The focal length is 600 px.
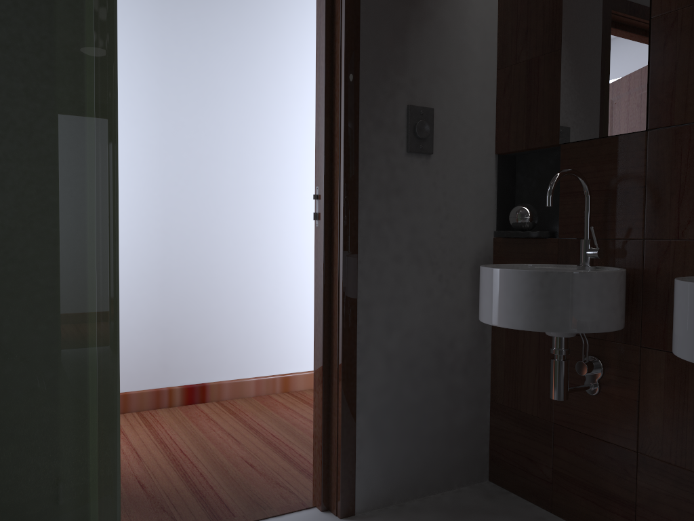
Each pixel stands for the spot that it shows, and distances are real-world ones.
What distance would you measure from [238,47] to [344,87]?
170cm

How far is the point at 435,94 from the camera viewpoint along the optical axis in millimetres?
2151

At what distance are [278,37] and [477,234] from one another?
196 cm

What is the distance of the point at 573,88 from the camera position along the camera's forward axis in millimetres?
1974

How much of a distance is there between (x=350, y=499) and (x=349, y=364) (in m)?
0.46

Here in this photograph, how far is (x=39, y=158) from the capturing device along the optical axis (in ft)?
2.89

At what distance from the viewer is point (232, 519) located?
201 centimetres

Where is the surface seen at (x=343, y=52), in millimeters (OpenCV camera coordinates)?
(-10, -679, 1966)

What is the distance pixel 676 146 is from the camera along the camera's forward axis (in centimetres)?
168

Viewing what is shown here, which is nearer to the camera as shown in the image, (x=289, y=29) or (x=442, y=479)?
(x=442, y=479)

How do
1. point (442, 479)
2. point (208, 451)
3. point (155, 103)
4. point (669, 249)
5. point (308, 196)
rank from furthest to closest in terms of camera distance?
point (308, 196) → point (155, 103) → point (208, 451) → point (442, 479) → point (669, 249)

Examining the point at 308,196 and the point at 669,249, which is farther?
the point at 308,196

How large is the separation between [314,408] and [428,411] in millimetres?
420

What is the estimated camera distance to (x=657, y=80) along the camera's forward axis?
1.73 metres

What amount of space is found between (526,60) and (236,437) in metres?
2.05

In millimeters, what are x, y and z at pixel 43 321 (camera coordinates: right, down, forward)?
(-451, 90, 891)

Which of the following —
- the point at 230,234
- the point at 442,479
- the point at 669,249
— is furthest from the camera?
the point at 230,234

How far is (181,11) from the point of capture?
128 inches

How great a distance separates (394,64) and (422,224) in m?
0.56

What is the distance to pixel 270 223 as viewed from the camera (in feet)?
11.7

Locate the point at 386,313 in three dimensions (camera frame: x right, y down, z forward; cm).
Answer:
(14, 18, 209)

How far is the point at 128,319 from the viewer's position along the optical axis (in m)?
3.18
